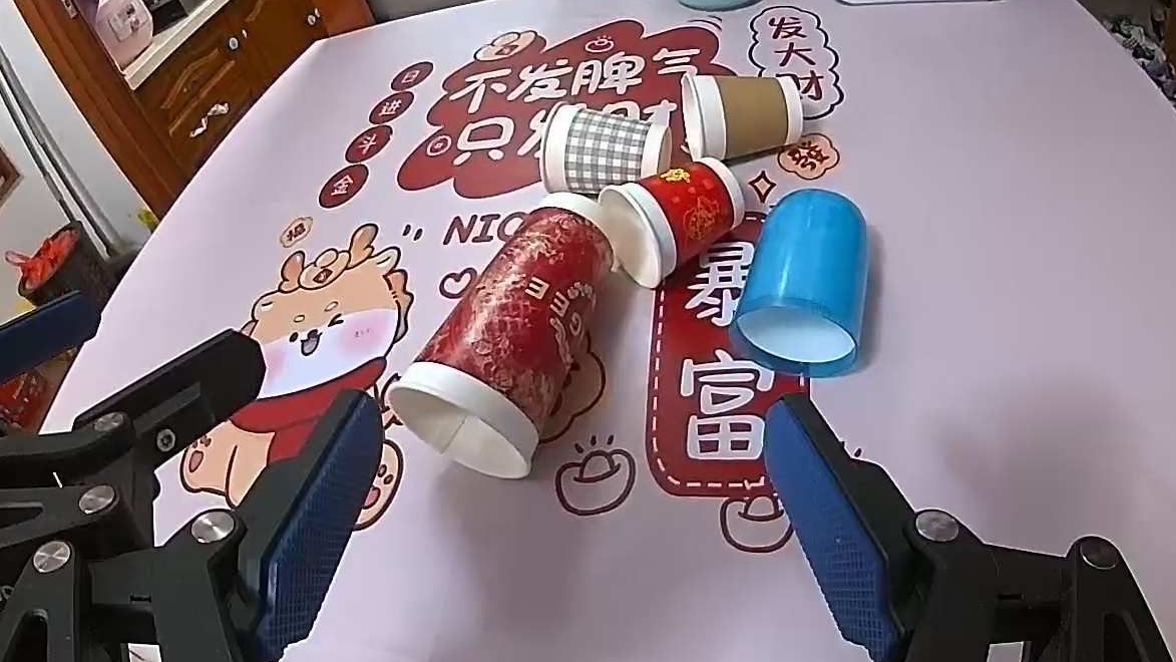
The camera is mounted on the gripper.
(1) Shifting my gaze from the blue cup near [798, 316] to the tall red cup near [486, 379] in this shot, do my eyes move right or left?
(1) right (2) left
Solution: (2) left
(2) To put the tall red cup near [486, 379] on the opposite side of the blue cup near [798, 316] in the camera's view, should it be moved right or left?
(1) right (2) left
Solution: (1) right
